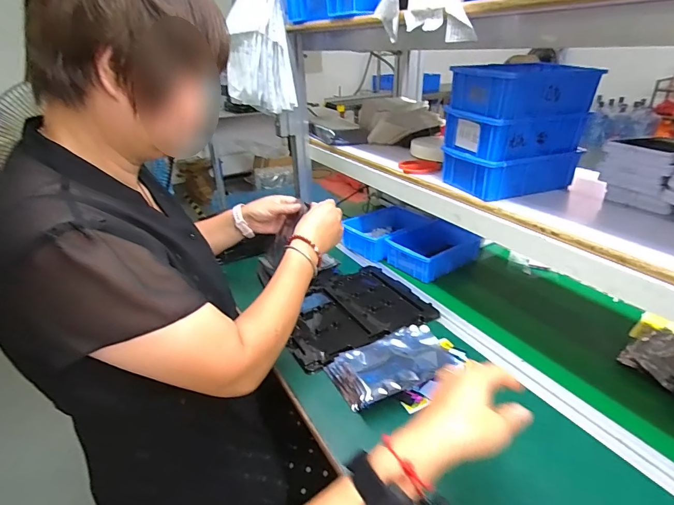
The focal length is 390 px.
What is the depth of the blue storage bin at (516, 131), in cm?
63.4
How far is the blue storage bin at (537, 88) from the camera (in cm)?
60.5
